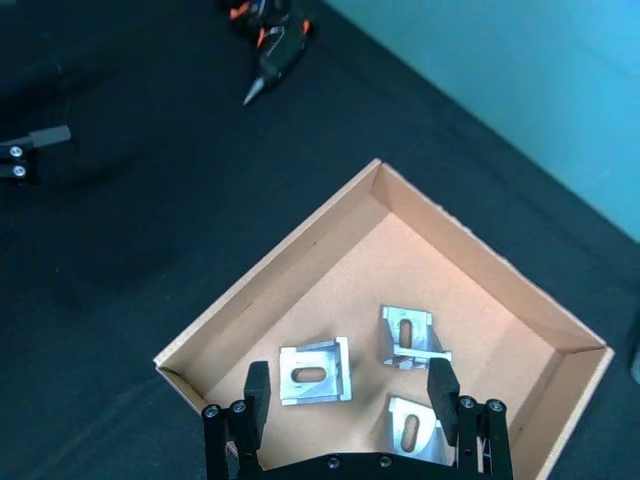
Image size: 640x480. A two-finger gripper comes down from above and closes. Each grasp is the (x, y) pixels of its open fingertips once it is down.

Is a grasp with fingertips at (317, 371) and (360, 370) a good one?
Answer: Yes

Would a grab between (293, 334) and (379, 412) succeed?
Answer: No

